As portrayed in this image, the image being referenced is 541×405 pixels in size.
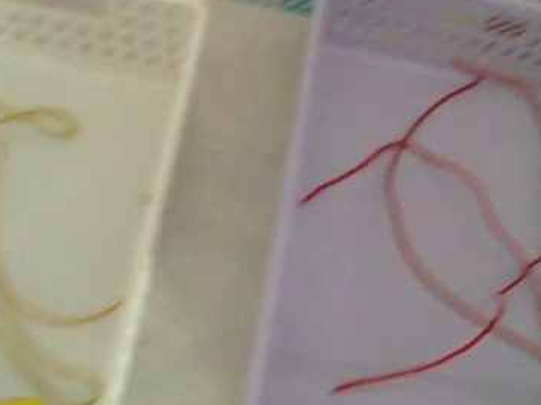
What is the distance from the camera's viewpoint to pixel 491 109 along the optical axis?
466 millimetres

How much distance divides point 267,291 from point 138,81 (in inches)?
8.37

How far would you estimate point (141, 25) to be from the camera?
39.9 centimetres

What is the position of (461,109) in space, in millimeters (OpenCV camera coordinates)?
(153, -74, 463)

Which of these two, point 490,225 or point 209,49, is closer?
point 490,225

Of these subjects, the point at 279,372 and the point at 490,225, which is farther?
the point at 490,225

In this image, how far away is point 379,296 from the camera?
38.5 cm

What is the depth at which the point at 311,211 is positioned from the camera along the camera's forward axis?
407 mm

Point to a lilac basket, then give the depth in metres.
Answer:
(343, 310), 0.378 metres

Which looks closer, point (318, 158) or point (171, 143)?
point (171, 143)

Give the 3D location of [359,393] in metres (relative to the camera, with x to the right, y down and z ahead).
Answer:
(0.054, 0.115, 0.355)

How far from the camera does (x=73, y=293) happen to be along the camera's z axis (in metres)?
0.37

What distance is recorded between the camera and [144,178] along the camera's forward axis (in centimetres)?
40.6

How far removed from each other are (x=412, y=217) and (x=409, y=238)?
0.02 metres

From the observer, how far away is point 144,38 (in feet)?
1.34

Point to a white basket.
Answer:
(161,141)

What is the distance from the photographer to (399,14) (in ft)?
1.44

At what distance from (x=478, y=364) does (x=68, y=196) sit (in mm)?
282

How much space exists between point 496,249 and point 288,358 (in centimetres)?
16.8
